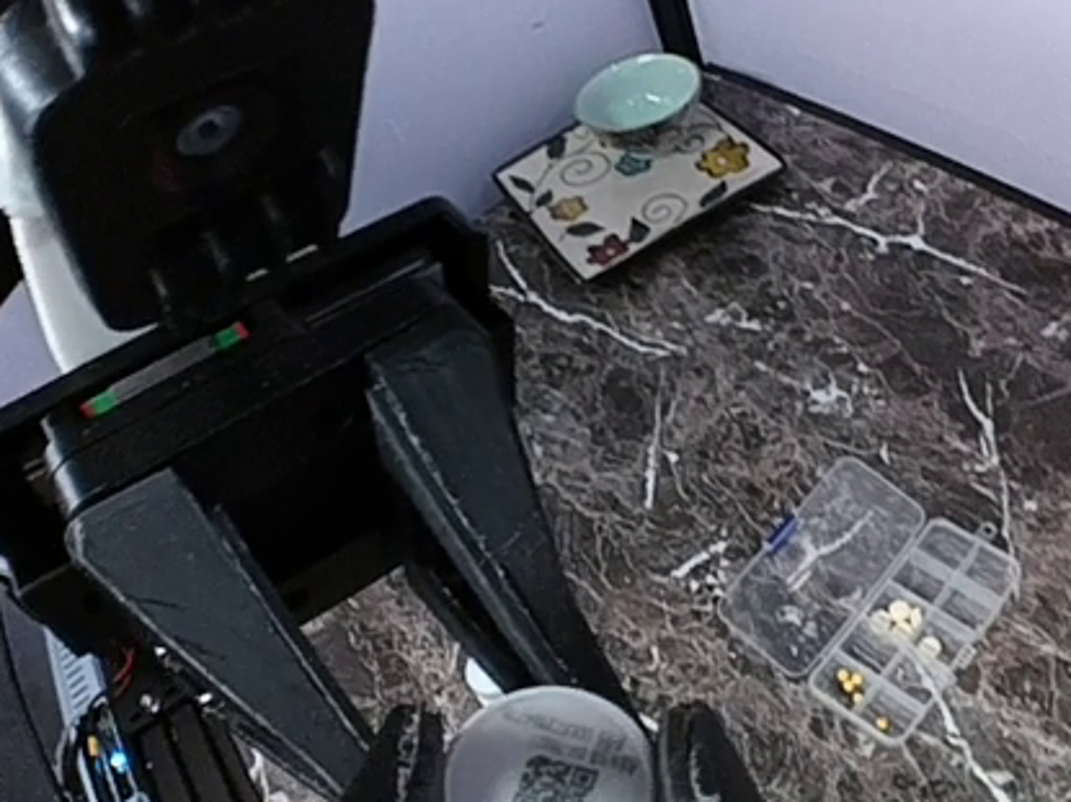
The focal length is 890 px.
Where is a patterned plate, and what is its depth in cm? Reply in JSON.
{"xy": [602, 202], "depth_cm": 78.8}
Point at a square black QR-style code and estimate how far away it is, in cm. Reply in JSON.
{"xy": [556, 790], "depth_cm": 8.8}
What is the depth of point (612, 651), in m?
0.50
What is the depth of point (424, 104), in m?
0.82
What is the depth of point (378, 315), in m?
0.14
